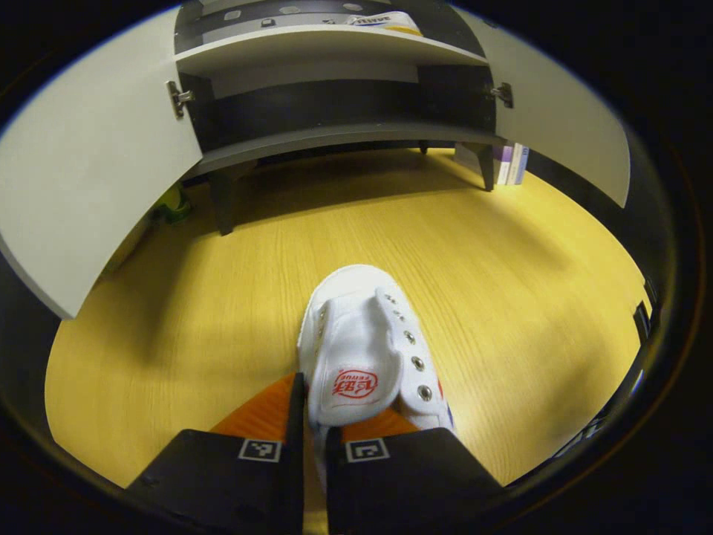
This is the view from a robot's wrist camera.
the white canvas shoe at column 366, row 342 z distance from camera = 13.3 cm
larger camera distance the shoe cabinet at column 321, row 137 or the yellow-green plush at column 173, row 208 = the yellow-green plush
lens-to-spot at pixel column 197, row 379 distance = 14.6 cm
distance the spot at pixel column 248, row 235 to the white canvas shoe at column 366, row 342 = 23.7 cm
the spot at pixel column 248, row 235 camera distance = 28.9 cm
